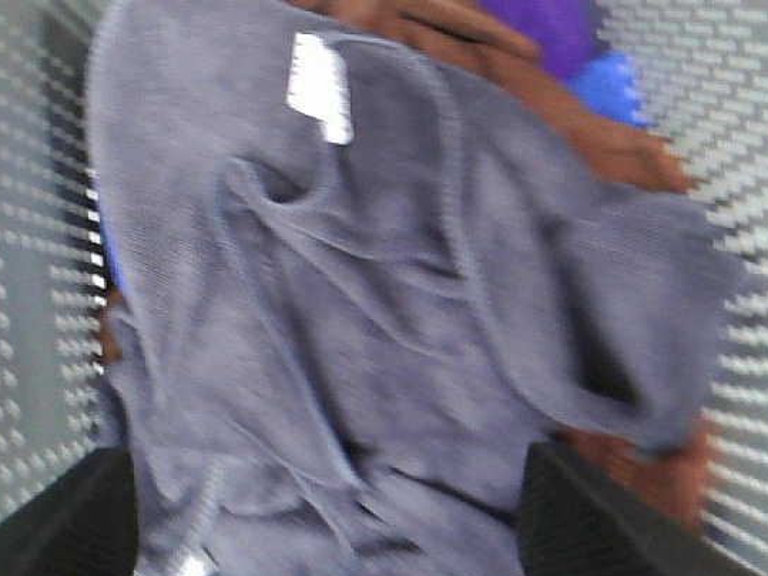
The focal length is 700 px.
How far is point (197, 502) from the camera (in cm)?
29.6
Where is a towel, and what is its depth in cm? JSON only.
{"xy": [356, 328], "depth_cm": 28.2}
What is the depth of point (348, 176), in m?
0.26
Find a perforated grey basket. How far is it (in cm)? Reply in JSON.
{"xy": [2, 285], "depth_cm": 25.2}
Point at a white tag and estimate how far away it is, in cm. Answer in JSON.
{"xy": [317, 86], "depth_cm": 23.8}
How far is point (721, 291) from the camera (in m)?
0.22
